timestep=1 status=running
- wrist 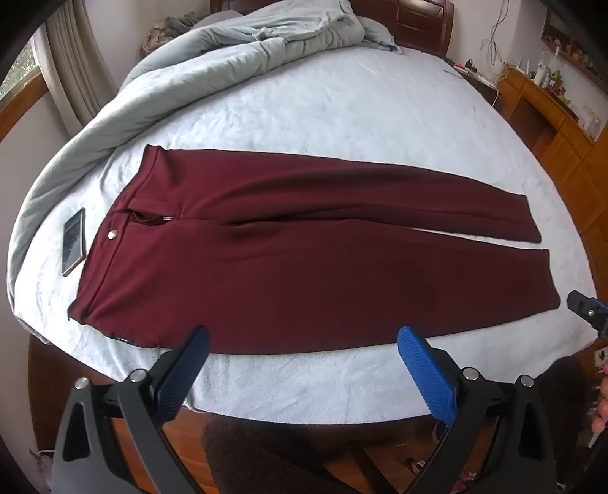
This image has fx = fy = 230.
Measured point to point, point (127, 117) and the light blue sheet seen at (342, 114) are 61 cm apart.
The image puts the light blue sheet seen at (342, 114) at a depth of 55 cm.
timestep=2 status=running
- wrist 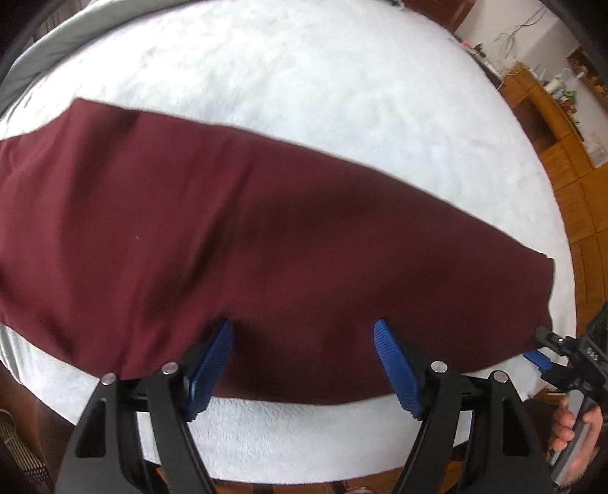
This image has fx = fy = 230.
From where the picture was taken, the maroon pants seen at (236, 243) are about 13 cm away.
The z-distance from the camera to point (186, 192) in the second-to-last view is 36 cm.
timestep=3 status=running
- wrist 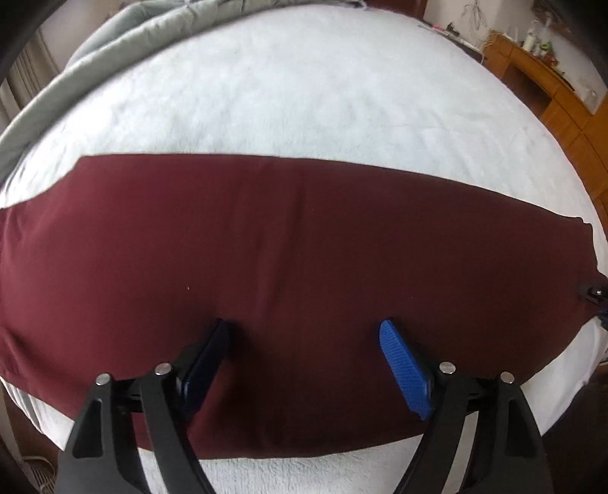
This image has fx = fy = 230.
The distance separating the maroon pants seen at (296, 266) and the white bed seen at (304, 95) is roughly 16 cm.
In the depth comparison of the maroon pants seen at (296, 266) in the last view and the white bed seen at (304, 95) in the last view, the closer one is the maroon pants.
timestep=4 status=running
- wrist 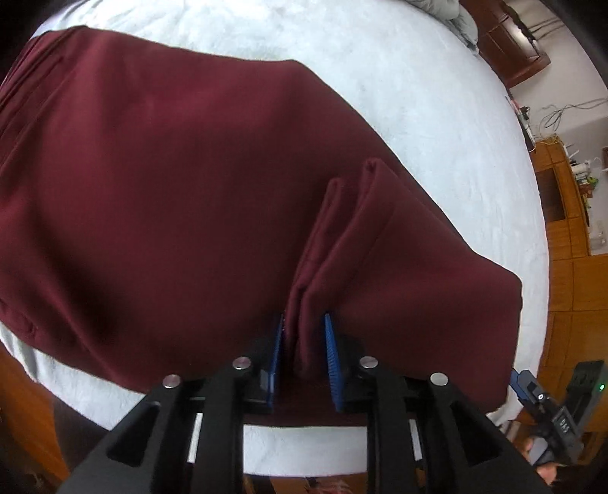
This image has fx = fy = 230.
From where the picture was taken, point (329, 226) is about 11 cm away.
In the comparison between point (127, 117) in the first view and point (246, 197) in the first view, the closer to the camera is point (246, 197) in the first view.
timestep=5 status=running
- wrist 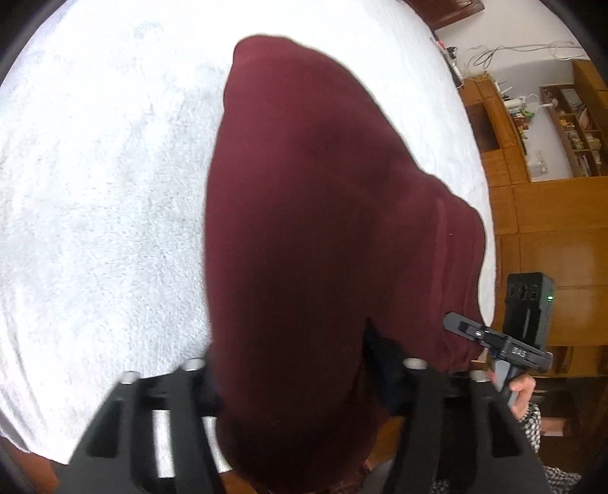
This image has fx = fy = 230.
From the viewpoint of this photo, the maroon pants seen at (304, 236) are 9 cm away.
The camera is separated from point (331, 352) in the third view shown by 10 cm.
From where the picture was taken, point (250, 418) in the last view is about 7 cm away.
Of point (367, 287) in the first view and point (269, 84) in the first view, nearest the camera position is point (367, 287) in the first view.
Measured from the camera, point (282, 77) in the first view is 69 cm away.
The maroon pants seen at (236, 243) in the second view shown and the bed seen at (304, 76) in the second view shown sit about 21 cm from each other.
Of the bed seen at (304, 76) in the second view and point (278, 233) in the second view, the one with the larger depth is the bed seen at (304, 76) in the second view.
